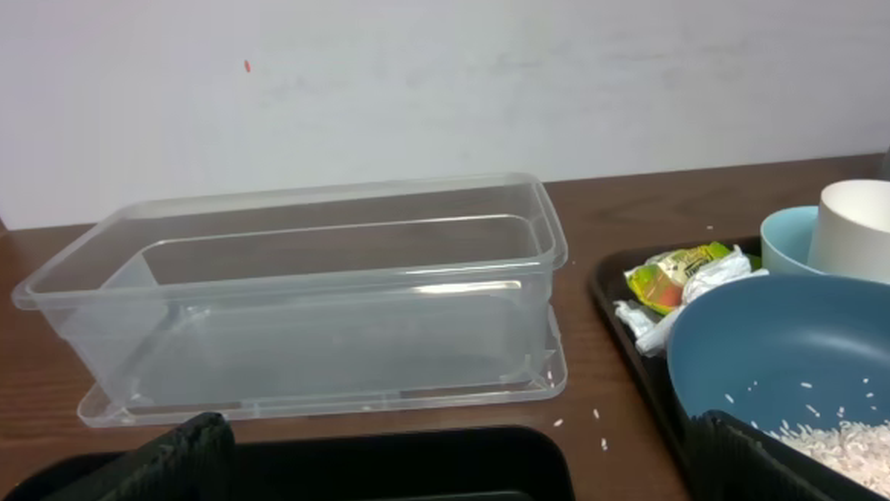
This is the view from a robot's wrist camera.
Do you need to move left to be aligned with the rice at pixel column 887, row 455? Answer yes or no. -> No
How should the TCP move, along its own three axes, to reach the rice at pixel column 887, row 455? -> Right by 0.223 m, then down by 0.129 m, then forward by 0.115 m
